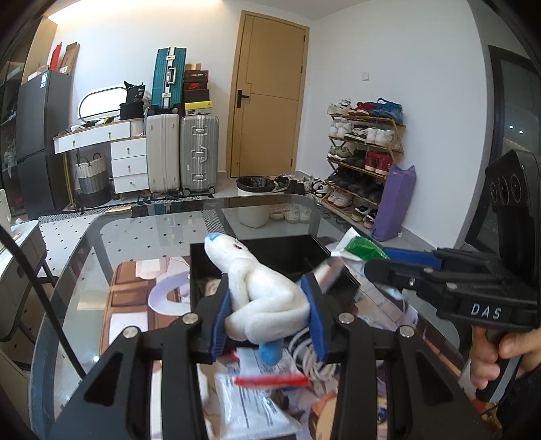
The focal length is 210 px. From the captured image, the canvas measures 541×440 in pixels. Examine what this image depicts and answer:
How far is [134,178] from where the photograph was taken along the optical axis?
1544 millimetres

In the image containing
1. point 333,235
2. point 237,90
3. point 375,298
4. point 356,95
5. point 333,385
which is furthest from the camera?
point 237,90

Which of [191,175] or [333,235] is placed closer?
[333,235]

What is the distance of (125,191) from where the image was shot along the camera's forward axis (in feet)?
5.099

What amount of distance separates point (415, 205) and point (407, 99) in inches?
34.06

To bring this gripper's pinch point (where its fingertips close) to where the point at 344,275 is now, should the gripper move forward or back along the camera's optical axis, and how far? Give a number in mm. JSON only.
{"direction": "forward", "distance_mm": 97}

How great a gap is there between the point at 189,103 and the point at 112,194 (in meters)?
1.131

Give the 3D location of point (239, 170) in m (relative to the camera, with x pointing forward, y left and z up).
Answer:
(2.456, 0.361, 0.665)

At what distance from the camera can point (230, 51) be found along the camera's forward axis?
1680 mm

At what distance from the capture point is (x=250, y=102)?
6.876 feet

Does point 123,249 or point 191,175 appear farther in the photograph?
point 191,175

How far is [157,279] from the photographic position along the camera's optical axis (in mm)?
279

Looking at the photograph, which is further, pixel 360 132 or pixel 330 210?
pixel 360 132

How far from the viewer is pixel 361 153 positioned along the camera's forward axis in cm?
156.6

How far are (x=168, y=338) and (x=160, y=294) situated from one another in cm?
23.3

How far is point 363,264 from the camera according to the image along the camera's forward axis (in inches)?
5.52

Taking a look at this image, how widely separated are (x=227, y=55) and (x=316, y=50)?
3.614 ft

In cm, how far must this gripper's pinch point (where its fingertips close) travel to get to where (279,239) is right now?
15.6

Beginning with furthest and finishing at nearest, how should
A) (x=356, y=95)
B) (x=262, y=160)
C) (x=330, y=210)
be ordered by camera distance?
(x=262, y=160) → (x=356, y=95) → (x=330, y=210)

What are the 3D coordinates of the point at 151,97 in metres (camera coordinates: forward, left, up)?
(1.317, 1.002, 1.082)

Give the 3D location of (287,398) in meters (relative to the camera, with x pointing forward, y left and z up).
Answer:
(0.150, -0.018, -0.169)

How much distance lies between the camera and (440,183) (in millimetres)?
1085

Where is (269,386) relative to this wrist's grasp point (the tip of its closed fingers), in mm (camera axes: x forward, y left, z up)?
(6, 0, -101)

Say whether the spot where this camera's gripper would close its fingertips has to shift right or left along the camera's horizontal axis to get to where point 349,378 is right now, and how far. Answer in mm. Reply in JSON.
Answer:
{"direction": "right", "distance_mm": 24}

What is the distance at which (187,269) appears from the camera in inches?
12.29

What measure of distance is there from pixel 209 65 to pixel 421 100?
6.762 feet

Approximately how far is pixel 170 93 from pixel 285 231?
168.4 cm
